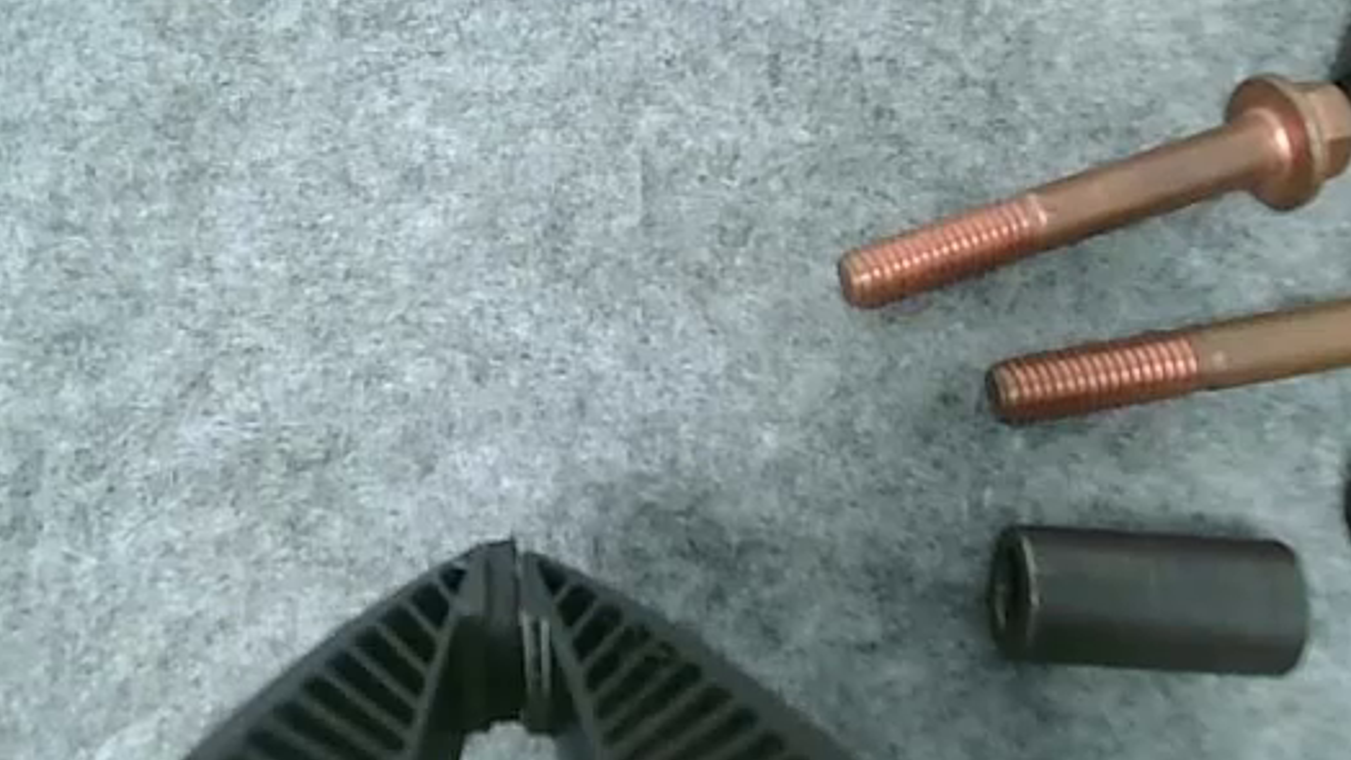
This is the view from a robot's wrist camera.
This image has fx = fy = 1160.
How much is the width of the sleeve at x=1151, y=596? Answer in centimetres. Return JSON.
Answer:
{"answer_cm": 1.7}
